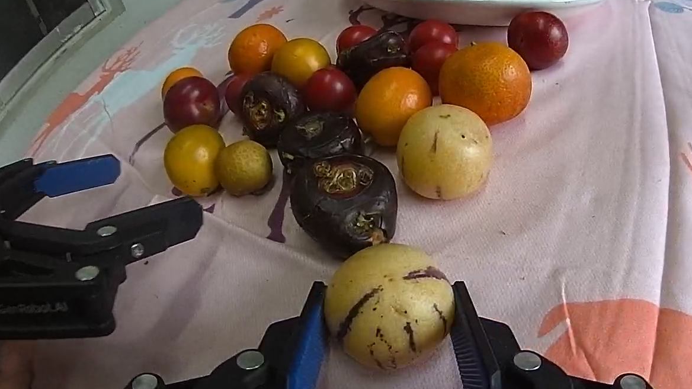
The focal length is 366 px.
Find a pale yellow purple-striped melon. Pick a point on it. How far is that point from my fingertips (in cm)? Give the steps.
Where the fingertips would meet: pixel (393, 300), depth ≈ 12.9 cm
Pale yellow purple-striped melon: pixel (390, 307), depth ≈ 9.6 cm
Forward = object depth − fingertip depth = 9.6 − 12.9 = -3.3 cm
Right of the fingertips ≈ -0.1 cm
Down from the fingertips ≈ -0.8 cm
Straight-line distance = √(forward² + right² + down²) = √((-3.3)² + (-0.1)² + (-0.8)²) = 3.4 cm
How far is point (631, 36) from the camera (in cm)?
22.4
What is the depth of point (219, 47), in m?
0.31
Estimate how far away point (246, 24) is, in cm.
32.8
